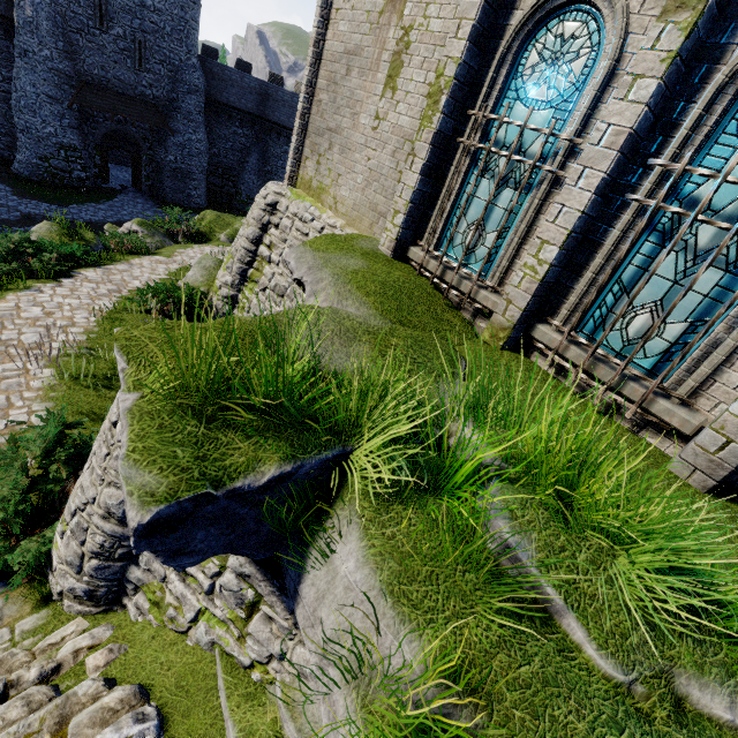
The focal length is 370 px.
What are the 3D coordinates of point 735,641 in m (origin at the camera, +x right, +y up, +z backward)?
(2.54, -1.89, -2.56)

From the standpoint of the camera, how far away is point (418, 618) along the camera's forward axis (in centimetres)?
225

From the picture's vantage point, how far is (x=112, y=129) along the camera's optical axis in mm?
26734

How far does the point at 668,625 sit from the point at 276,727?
333cm

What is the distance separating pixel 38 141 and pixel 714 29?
34.5 meters

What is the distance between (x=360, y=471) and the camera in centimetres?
304

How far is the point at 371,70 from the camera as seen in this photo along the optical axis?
7773 millimetres

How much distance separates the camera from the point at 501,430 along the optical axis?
3521mm

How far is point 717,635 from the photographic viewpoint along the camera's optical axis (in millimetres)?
2553

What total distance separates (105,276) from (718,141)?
51.4 feet

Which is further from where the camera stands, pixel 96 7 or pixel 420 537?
pixel 96 7

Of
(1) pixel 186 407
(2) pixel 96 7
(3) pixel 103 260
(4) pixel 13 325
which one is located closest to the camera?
(1) pixel 186 407

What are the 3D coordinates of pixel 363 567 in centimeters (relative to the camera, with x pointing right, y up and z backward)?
(-3, -133, -246)

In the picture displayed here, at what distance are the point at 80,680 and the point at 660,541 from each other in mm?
5748

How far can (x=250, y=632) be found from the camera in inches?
142

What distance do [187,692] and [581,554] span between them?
13.2 feet

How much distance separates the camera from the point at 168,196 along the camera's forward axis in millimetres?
30375

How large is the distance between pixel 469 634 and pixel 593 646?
2.71 ft

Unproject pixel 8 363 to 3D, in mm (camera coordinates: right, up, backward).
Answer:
(-7545, 109, -7727)

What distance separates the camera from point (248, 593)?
3.53m

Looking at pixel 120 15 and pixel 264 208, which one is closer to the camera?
pixel 264 208

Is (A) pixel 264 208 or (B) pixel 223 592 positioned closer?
(B) pixel 223 592

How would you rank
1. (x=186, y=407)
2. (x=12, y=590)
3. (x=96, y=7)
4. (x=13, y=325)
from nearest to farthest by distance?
(x=186, y=407), (x=12, y=590), (x=13, y=325), (x=96, y=7)
